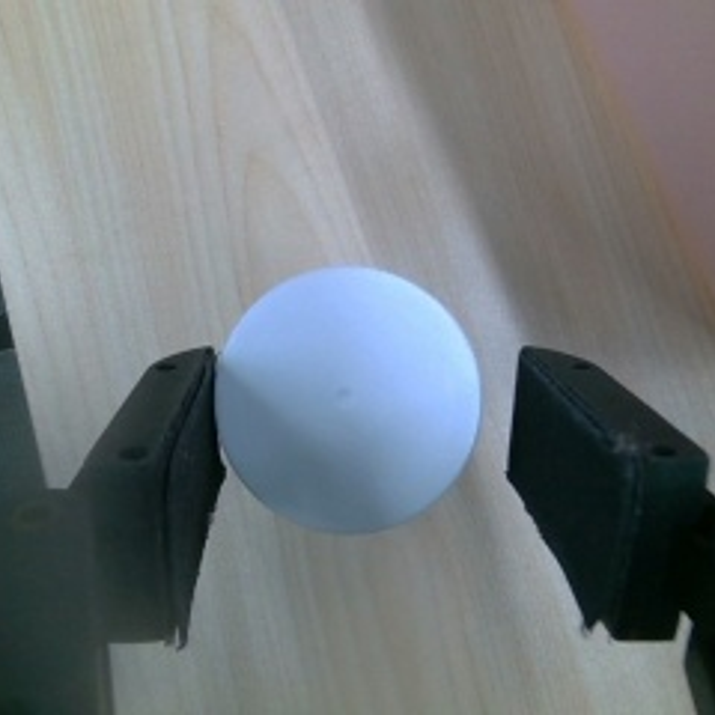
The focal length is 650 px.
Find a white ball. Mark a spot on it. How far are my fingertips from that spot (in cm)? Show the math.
Where the fingertips would meet: at (359, 394), depth ≈ 11.2 cm
White ball: at (347, 364), depth ≈ 8.9 cm
Ahead = object depth − fingertip depth = 8.9 − 11.2 = -2.3 cm
Right of the fingertips ≈ -0.4 cm
Down from the fingertips ≈ -0.5 cm
Total distance = √(ahead² + right² + down²) = √((-2.3)² + (-0.4)² + (-0.5)²) = 2.4 cm
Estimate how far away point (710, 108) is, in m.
0.116
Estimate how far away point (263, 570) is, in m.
0.151
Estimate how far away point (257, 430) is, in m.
0.090
